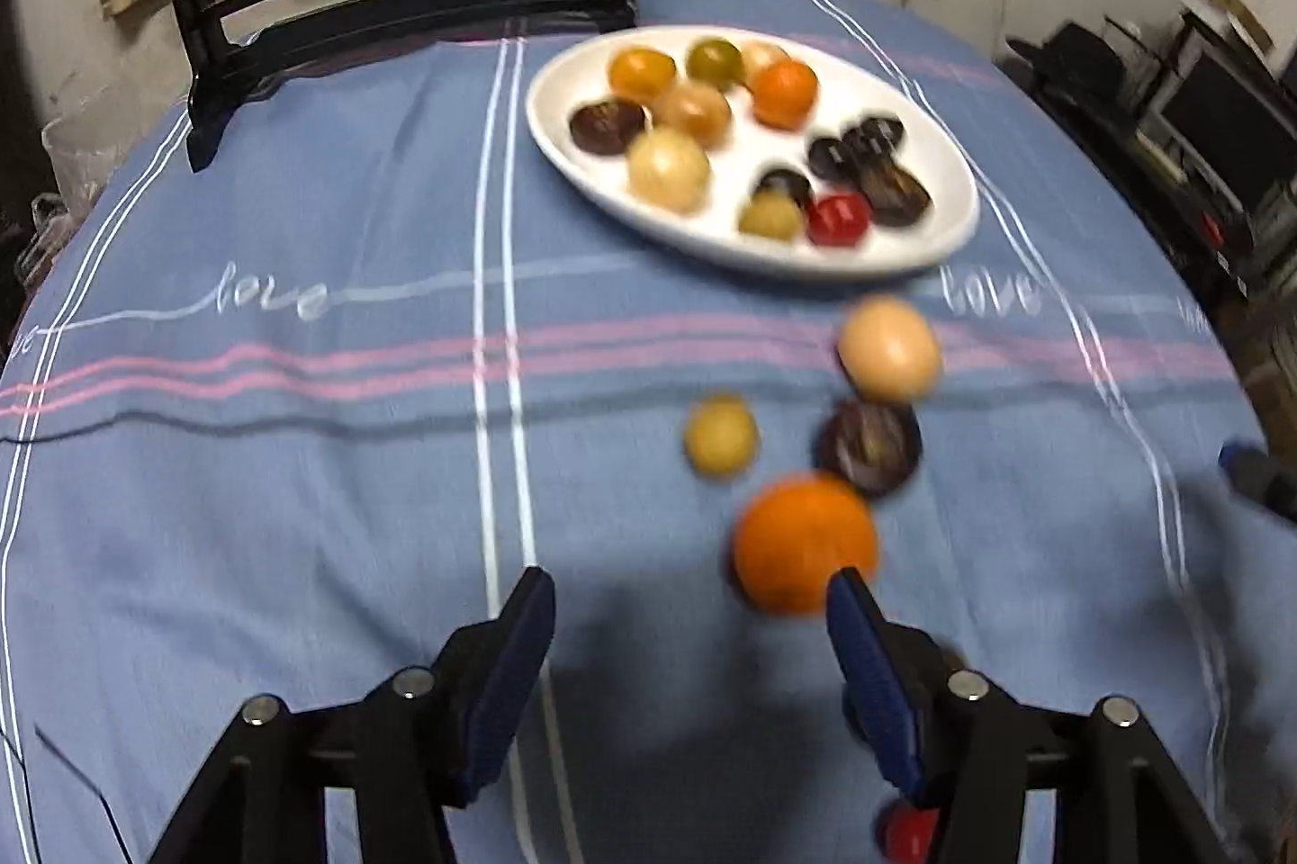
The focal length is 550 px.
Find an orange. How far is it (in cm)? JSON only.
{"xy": [806, 526], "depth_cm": 15.8}
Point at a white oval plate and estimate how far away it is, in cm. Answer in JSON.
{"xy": [576, 79], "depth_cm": 27.5}
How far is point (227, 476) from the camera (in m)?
0.157
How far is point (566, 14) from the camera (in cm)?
33.6
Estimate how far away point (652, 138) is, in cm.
22.1
